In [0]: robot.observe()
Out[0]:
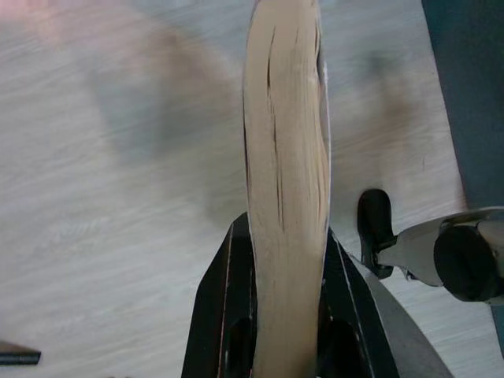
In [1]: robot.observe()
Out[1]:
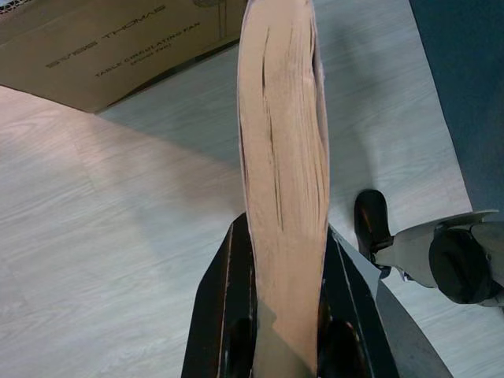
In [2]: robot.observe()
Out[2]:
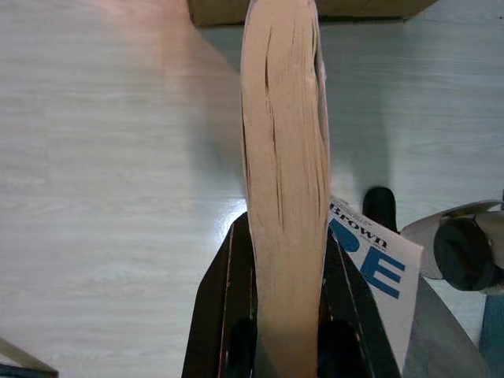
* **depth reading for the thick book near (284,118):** 0.067 metres
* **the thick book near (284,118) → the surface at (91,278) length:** 0.684 metres
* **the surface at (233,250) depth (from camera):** 0.079 metres
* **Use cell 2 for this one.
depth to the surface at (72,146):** 0.613 metres
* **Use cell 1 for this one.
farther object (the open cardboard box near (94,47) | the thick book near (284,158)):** the open cardboard box
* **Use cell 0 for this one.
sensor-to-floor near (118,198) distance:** 0.645 metres
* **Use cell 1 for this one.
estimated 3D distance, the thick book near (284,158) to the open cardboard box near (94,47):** 0.375 metres
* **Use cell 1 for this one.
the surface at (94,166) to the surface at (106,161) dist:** 0.026 metres
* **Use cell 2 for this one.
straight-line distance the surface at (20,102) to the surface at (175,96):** 0.292 metres
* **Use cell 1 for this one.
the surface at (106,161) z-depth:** 0.640 metres
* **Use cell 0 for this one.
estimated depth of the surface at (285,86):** 0.067 metres
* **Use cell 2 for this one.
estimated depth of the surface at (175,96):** 0.612 metres
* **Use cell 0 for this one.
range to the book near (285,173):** 0.066 metres
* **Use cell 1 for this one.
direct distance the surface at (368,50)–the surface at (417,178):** 0.279 metres
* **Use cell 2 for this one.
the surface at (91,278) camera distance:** 0.633 metres
